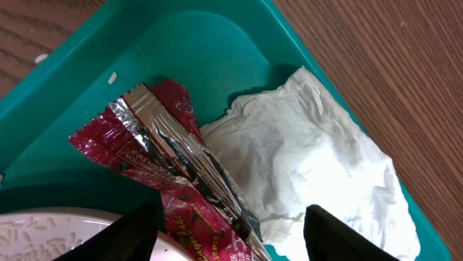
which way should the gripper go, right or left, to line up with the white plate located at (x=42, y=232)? left
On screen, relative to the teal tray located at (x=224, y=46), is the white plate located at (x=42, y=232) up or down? down
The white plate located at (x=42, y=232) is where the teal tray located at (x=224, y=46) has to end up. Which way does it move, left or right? left
